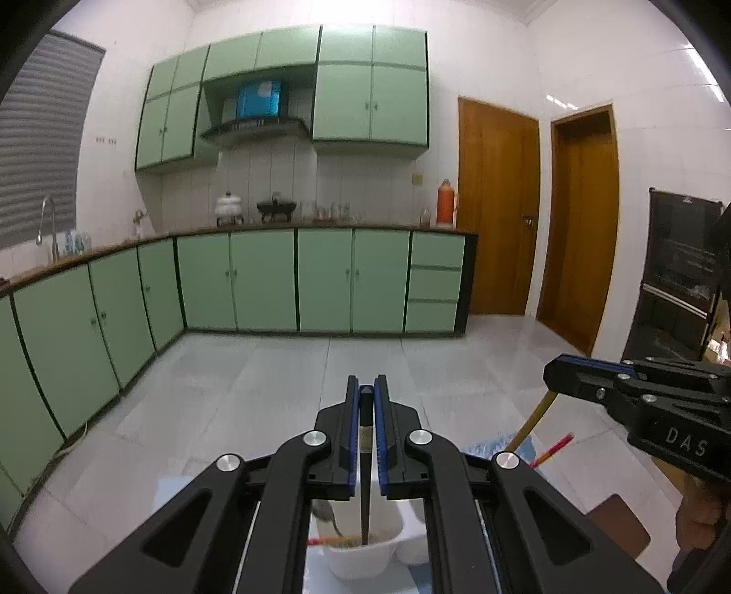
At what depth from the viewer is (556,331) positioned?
2.12m

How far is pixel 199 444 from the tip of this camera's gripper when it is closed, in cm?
115.8

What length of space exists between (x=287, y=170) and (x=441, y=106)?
1.41 meters

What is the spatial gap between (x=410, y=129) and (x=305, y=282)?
1.25 metres

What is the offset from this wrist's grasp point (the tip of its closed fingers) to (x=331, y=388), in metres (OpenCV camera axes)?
(-0.173, 0.360, 1.252)

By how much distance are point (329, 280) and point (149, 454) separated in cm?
144.5

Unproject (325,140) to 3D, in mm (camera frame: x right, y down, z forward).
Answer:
(-266, -1121, 1586)

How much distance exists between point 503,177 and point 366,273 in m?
1.58

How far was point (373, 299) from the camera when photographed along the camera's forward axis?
6.084 ft

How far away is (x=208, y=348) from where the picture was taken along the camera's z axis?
1.68 m

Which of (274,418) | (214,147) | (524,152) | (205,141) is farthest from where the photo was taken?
(524,152)

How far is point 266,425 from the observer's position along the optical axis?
1.08 meters

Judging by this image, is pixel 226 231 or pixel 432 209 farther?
pixel 432 209

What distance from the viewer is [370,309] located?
1.88 metres

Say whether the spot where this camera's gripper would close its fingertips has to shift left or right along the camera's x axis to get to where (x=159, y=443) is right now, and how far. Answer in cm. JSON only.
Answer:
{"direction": "left", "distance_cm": 87.3}

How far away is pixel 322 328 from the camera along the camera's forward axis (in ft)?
6.27

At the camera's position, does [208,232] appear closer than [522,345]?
Yes

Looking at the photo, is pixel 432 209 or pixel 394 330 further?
pixel 432 209

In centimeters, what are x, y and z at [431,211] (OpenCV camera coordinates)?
(55.0, -82.0, 217.5)

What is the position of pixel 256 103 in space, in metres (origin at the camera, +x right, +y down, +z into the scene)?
(-0.808, -1.539, 1.540)

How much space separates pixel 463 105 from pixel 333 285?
6.323 ft

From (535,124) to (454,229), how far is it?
5.395ft

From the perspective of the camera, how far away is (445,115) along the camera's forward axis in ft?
6.17

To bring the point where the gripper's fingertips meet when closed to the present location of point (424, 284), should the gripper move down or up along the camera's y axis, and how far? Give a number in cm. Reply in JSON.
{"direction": "up", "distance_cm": 20.7}

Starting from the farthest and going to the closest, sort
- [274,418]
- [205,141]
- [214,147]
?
[214,147]
[205,141]
[274,418]

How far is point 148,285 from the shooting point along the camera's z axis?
4.476ft

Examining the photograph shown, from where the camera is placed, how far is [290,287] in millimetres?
1802
